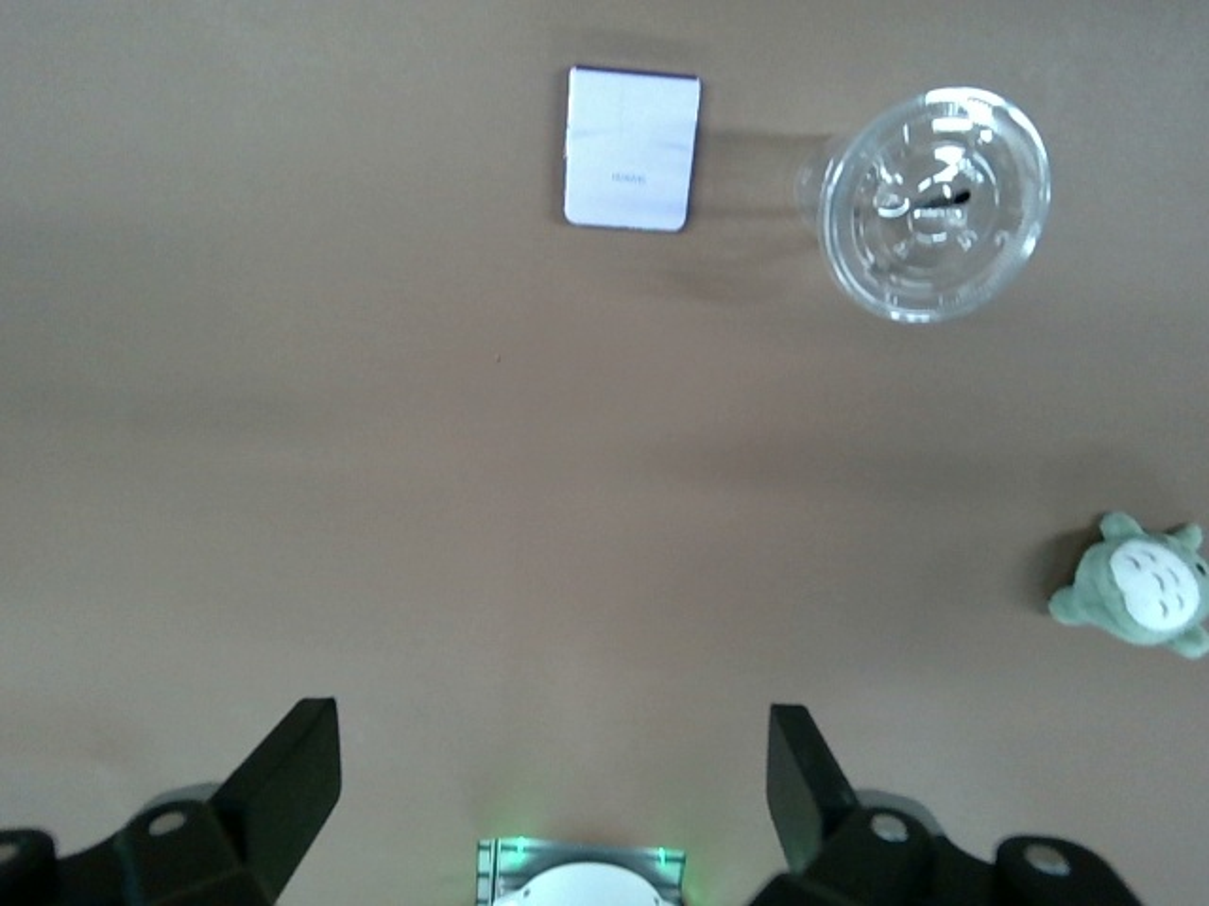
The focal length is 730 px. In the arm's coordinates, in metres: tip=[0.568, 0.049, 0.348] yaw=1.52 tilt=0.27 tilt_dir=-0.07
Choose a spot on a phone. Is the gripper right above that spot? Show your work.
Phone: pixel (631, 151)
Where the gripper would land: (589, 346)
Gap right in the picture ≈ 0.028 m
Gap up in the picture ≈ 0.122 m
Picture right, in the arm's axes = (cos(yaw), sin(yaw)) = (cos(1.52), sin(1.52)) = (0.051, 0.999)
Picture up, in the arm's axes = (-sin(yaw), cos(yaw)) = (-0.999, 0.051)
Move = gap right · picture right + gap up · picture up = 0.028 · (0.051, 0.999) + 0.122 · (-0.999, 0.051) = (-0.120, 0.034) m
New position = tip + move = (0.568, 0.049) + (-0.120, 0.034) = (0.448, 0.083) m
Distance to move = √((-0.120)² + 0.034²) = 0.125 m
Lined up (within 0.02 m)? 0.125 ≥ 0.02, so no
